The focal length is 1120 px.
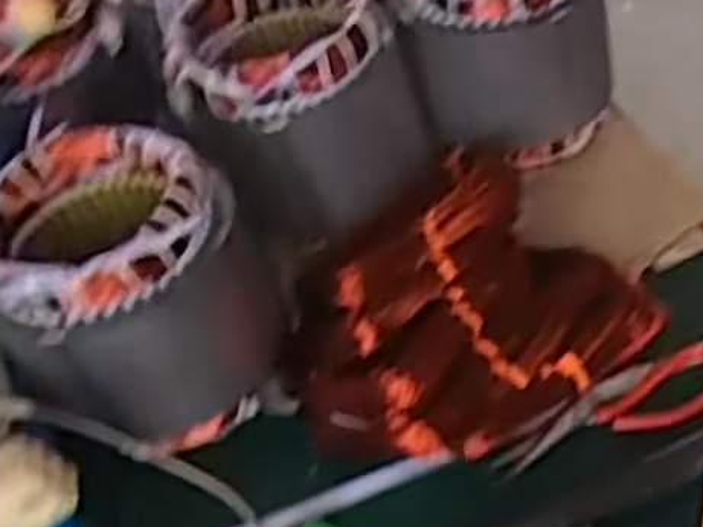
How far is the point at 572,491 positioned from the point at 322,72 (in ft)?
1.011

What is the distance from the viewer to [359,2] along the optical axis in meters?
0.772

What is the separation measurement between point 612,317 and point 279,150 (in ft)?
0.798

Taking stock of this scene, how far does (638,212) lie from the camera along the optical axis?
32.30 inches

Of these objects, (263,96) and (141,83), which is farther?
(141,83)

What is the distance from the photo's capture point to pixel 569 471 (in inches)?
25.58

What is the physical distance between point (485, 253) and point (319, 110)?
5.57 inches

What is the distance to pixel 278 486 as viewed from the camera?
2.312 ft

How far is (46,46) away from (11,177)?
194mm

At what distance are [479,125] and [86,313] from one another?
33.2 centimetres

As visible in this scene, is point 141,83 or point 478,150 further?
point 141,83

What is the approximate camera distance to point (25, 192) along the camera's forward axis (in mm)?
729

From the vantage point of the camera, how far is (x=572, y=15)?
76.8 cm

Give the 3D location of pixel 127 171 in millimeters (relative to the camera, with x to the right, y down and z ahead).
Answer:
(-128, -54, 728)

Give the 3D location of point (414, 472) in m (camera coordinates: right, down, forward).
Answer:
(0.039, 0.126, 0.676)

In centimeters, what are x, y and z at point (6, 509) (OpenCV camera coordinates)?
(-16.2, 12.1, 58.9)

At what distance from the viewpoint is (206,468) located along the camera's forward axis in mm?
714

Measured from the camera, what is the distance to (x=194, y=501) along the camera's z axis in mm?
708

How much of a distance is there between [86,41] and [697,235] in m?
0.470

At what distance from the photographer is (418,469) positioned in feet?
2.216
